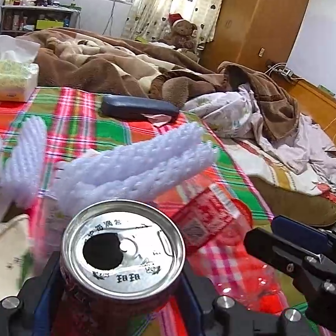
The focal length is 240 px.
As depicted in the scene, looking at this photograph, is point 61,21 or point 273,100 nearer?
point 273,100

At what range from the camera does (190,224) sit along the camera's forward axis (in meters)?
0.16

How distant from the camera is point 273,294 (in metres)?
0.20

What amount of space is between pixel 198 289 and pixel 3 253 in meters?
0.12

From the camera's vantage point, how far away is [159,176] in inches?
5.09

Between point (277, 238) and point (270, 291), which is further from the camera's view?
point (270, 291)

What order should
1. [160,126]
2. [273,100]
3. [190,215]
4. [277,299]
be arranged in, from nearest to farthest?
[190,215] < [277,299] < [160,126] < [273,100]

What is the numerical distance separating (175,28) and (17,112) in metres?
2.51

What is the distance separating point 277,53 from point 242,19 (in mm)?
454

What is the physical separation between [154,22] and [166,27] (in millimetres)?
144

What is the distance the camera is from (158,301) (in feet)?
0.24

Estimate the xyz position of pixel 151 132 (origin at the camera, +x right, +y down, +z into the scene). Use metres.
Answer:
(-0.026, -0.056, 0.373)

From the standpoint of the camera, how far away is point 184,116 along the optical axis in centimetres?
49.6

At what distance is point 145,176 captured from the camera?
12.5 centimetres

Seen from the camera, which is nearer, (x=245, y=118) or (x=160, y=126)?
(x=160, y=126)

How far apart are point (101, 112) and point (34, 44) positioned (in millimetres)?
177

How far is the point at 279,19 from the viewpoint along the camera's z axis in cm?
176.6

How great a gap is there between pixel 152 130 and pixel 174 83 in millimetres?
328

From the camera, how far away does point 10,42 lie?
12.01 inches

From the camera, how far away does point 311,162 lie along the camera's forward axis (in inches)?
44.37

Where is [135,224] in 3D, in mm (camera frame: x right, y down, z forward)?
(-12, 22, 90)

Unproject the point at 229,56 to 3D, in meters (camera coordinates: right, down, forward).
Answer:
(0.631, -1.067, 2.082)

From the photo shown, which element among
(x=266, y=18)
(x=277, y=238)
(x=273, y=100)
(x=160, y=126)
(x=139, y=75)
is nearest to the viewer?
(x=277, y=238)
